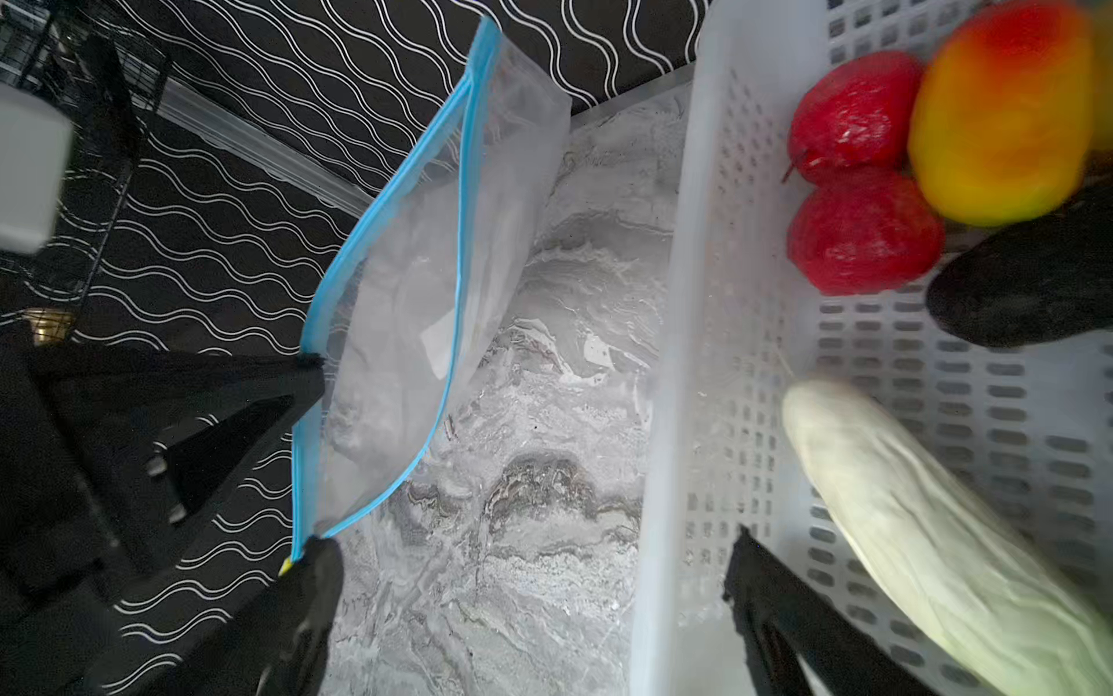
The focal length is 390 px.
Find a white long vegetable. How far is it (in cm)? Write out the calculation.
Pixel: (960, 571)
Edge pixels: (894, 602), (985, 504)
Span in pixels = √((985 - 894)² + (602 - 504)²) = 134 px
Physical span ≈ 4.8 cm
Depth = focal length × physical span / span in pixels = 390 × 4.8 / 134 = 14.0 cm
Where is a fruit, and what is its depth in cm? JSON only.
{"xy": [864, 230], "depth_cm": 17.7}
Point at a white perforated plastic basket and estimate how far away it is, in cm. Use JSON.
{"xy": [716, 397], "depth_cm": 17.6}
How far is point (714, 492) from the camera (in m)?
0.17
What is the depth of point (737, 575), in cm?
9.3
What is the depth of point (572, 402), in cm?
32.3
